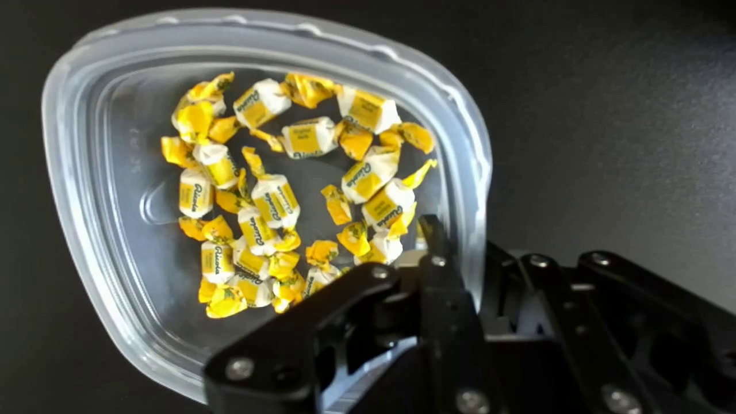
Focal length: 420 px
From the sweets @ (275, 201), how far is the spot at (33, 273)? Use cm.
=> 21.7 centimeters.
The spot at (483, 246) vs the spot at (671, 125): is the first one nearer the camera? Return a boolean.
=> True
Checking: how far is the spot at (190, 192) from my camera right now? Use cm.
=> 19.6 centimeters.
How much farther into the scene does the spot at (33, 273) lie than the spot at (662, 25)? Use cm.
=> 12.6 centimeters.
